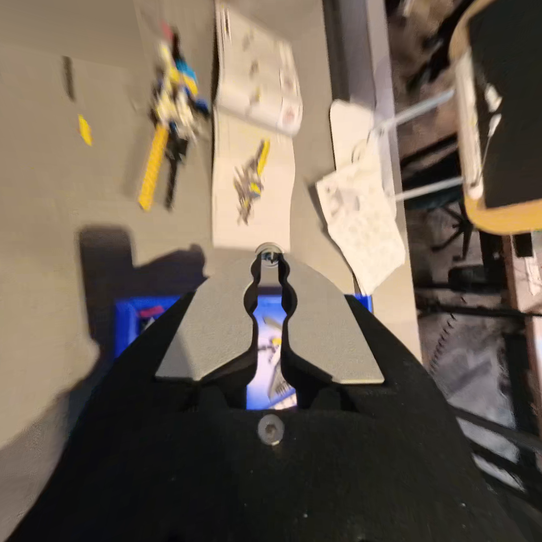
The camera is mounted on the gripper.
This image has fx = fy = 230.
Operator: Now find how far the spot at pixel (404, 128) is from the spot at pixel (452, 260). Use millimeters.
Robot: 1317 millimeters.
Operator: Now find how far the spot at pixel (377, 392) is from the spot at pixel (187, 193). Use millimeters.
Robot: 309 millimeters.
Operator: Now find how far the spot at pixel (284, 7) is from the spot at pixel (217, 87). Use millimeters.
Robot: 216 millimeters.
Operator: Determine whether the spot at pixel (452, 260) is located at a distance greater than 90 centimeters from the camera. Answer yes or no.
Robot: Yes.
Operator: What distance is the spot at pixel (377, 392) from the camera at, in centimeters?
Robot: 6.2 centimeters.
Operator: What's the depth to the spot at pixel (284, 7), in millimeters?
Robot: 384 millimeters.
